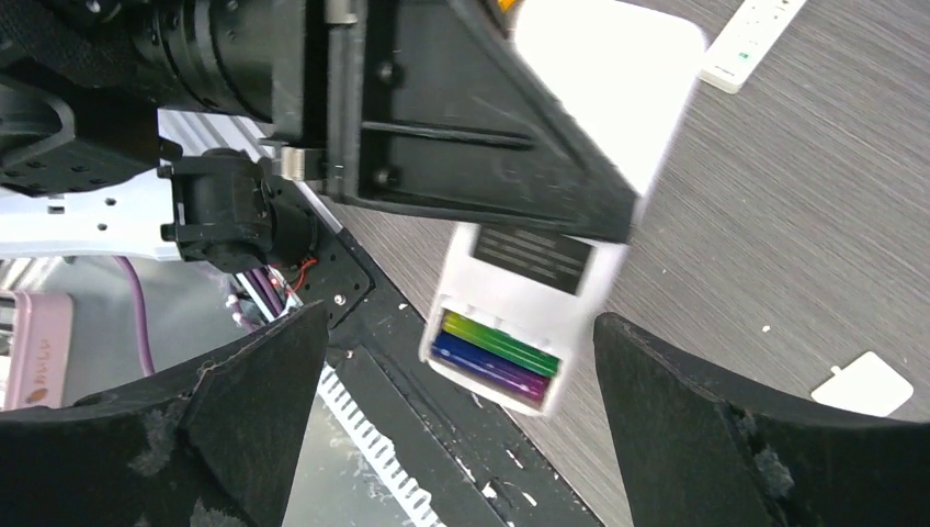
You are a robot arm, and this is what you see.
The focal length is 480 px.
the small white rectangular battery cover seen at 860,387 distance from fingertips: 33cm
